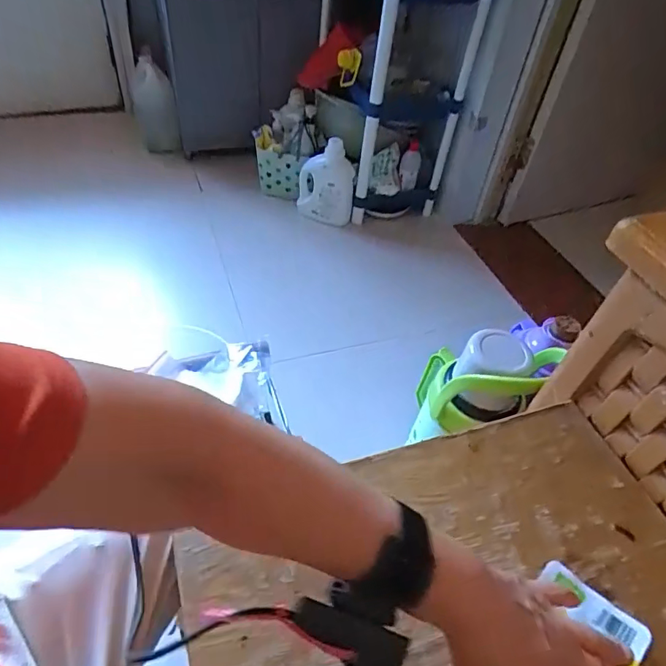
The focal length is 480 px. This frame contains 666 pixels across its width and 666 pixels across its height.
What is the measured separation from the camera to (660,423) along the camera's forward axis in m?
0.460

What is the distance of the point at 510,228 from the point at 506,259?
0.135 metres

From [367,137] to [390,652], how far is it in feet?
4.661

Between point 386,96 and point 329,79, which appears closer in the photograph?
point 386,96

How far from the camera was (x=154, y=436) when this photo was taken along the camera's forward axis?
9.25 inches

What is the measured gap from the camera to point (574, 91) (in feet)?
4.719

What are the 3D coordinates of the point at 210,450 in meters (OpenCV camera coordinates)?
(-0.062, 0.059, 0.243)

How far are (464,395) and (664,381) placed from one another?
302 millimetres

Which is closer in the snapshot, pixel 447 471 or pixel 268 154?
pixel 447 471

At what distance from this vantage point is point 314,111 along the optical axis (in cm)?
157.4

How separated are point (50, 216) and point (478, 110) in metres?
1.867

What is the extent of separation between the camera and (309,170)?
5.158 ft

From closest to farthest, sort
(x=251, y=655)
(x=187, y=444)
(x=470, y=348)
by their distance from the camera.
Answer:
(x=187, y=444) → (x=251, y=655) → (x=470, y=348)

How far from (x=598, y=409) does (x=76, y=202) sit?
227.3 centimetres

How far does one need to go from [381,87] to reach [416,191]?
411 millimetres

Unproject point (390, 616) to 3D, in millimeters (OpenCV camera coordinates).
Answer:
(35, 174, 298)

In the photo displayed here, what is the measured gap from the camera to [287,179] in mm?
1672

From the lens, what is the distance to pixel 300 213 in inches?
67.90

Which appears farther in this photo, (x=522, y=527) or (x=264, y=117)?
(x=264, y=117)

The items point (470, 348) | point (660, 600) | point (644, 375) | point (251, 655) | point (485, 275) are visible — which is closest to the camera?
point (251, 655)

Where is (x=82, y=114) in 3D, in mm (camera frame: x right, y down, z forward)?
(-1059, -924, 2048)

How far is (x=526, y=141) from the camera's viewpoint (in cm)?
152.4

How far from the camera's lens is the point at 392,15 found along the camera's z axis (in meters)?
1.233
